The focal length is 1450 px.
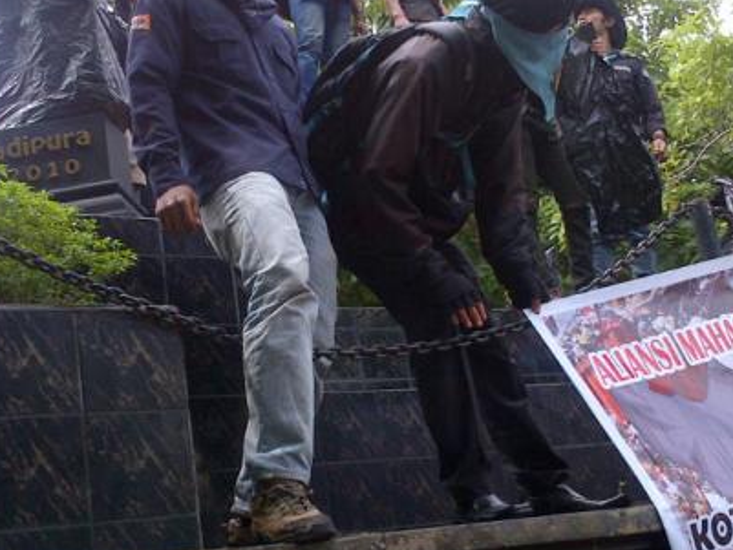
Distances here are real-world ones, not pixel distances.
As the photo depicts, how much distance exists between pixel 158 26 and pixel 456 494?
1724mm

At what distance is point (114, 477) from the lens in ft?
15.0

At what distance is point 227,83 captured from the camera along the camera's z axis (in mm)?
4404

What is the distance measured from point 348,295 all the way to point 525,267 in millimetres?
3580

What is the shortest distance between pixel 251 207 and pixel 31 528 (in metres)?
1.21

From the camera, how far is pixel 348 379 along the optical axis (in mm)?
5898

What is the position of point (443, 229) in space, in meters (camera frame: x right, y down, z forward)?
(0.25, -0.15, 4.79)

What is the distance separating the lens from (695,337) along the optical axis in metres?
5.06

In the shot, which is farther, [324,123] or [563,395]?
[563,395]

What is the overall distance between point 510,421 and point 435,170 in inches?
33.6

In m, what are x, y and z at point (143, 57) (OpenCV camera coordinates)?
(-0.65, -0.64, 4.26)

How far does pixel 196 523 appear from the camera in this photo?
4700 millimetres

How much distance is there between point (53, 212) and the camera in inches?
206

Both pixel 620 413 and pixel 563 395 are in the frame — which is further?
pixel 563 395

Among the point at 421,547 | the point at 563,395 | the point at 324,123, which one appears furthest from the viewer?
the point at 563,395

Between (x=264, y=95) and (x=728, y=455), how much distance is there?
1882 mm

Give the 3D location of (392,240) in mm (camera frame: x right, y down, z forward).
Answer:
(78, -106, 4428)

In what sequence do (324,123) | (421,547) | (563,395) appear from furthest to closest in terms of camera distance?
(563,395)
(324,123)
(421,547)

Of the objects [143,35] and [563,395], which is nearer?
[143,35]

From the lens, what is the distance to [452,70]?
178 inches

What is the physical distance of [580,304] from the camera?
493 cm

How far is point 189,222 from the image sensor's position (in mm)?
4074

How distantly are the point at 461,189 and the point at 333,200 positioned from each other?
48 cm
